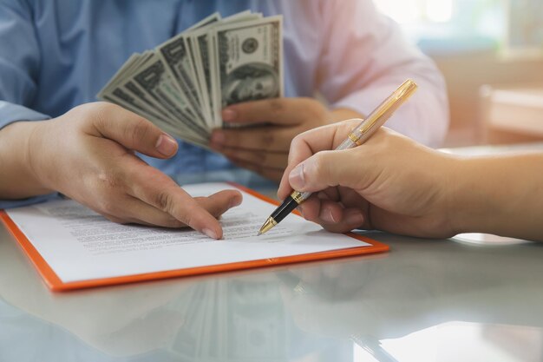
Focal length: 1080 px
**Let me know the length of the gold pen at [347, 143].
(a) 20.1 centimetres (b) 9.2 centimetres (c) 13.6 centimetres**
(c)

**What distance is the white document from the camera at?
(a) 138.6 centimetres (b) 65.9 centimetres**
(b)

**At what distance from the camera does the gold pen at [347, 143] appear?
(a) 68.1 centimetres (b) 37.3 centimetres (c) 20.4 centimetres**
(a)

